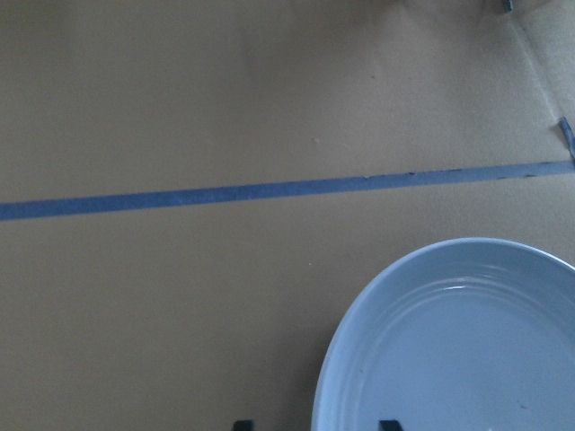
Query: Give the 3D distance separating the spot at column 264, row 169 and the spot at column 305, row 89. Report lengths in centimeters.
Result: 6.7 centimeters.
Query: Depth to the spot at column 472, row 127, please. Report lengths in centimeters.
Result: 28.8 centimeters.
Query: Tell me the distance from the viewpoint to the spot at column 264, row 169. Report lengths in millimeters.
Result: 248 millimeters.
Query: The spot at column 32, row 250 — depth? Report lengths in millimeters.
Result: 207 millimeters.
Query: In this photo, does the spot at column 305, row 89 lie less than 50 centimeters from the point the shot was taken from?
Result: Yes.
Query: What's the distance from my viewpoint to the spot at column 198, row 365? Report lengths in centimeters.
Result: 20.2 centimeters.
